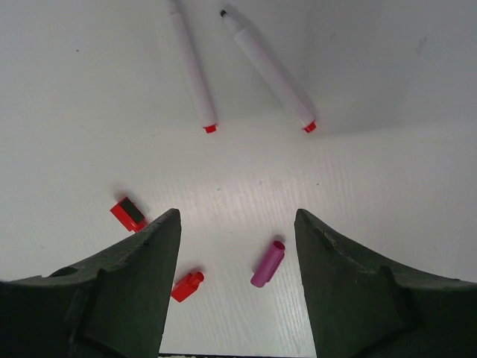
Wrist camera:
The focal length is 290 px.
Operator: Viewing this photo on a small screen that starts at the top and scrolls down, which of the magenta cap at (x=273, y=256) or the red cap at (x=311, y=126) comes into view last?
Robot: the magenta cap
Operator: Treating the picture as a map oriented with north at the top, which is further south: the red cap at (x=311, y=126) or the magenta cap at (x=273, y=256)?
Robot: the magenta cap
